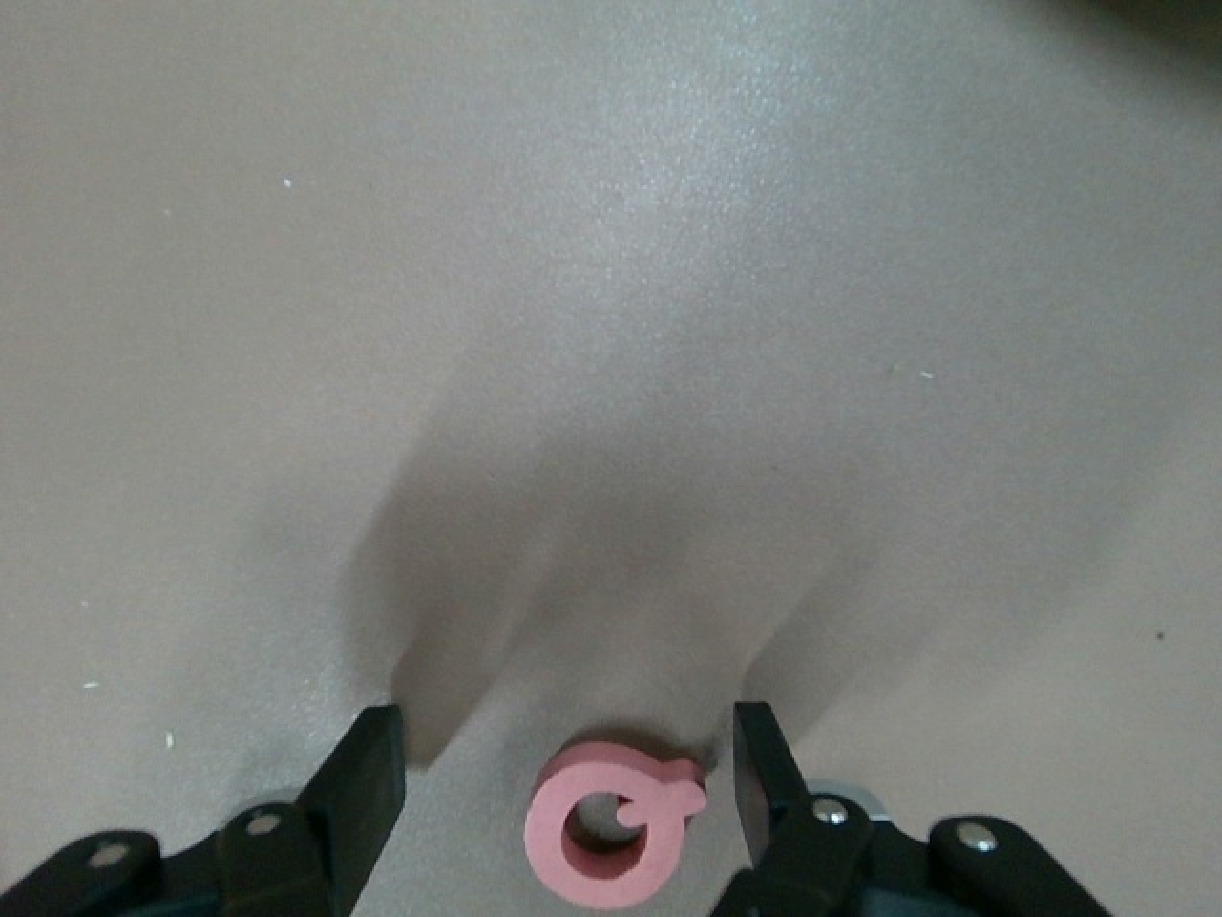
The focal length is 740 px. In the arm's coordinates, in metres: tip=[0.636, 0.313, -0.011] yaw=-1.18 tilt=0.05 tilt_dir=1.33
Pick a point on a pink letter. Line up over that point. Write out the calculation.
Pink letter: at (606, 841)
Going straight down, the gripper lands at: (566, 730)
Offset right in the image ≈ 0.009 m
Offset up in the image ≈ -0.022 m
Image right, in the arm's axes = (cos(yaw), sin(yaw)) = (cos(-1.18), sin(-1.18)) = (0.381, -0.925)
Image up, in the arm's axes = (-sin(yaw), cos(yaw)) = (0.925, 0.381)
Move = offset right * image right + offset up * image up = 0.009 * (0.381, -0.925) + (-0.022) * (0.925, 0.381) = (-0.017, -0.017) m
Goal = tip + move = (0.636, 0.313) + (-0.017, -0.017) = (0.619, 0.296) m
Length of the move = sqrt((-0.017)^2 + (-0.017)^2) = 0.024 m
Already lined up (within 0.02 m)? 0.024 >= 0.02, so no
